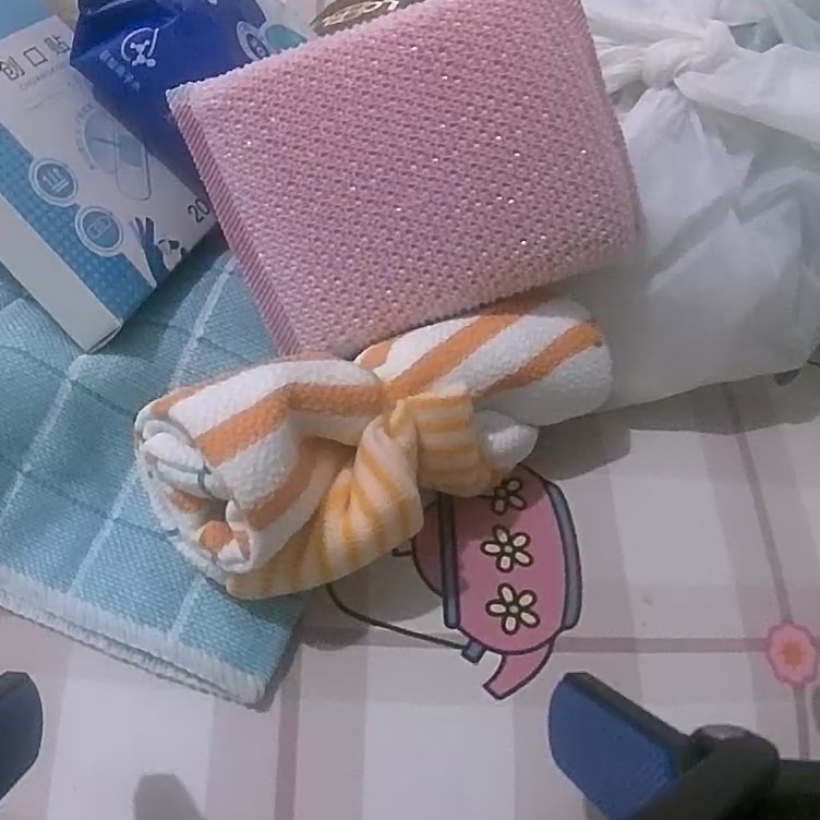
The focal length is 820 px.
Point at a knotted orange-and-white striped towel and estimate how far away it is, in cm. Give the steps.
Pixel: (285, 473)
Endpoints: (357, 358), (412, 535)
Size in pixels = √((412 - 357)² + (535 - 358)²) = 185 px
Physical size ≈ 4.2 cm
Depth = focal length · physical size / size in pixels = 820 · 4.2 / 185 = 18.6 cm
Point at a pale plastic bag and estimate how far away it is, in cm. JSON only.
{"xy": [799, 168], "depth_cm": 20.0}
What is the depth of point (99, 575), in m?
0.202
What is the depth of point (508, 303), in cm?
20.6
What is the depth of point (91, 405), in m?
0.211
